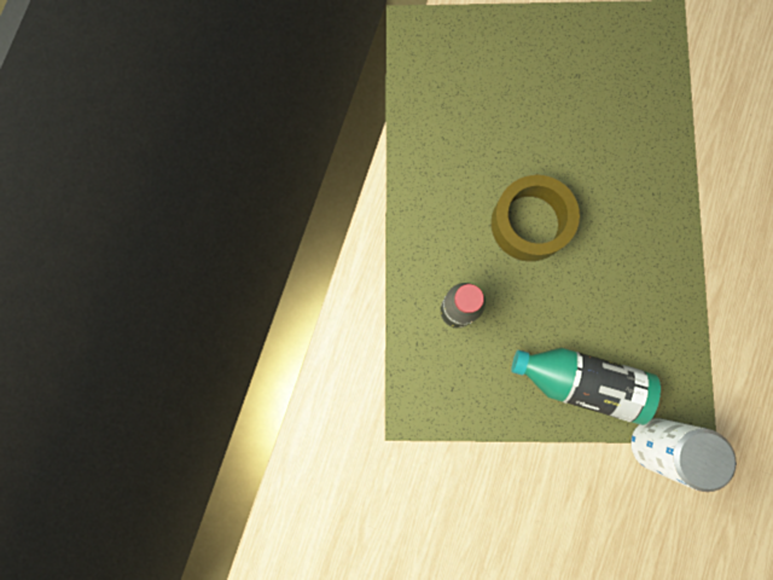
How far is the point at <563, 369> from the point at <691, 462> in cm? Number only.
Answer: 16.1
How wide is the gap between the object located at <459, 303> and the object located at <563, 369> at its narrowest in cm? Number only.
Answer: 6.6
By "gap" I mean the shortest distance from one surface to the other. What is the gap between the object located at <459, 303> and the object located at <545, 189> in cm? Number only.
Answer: 7.9
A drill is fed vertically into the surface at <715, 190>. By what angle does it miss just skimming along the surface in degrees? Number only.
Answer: 90
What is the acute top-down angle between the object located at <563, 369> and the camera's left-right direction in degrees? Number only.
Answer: 16
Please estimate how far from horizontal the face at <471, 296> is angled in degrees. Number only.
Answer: 0
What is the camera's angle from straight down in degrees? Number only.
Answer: 8
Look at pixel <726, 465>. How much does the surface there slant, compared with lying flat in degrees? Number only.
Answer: 0
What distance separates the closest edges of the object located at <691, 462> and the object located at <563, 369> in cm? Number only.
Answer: 0.8
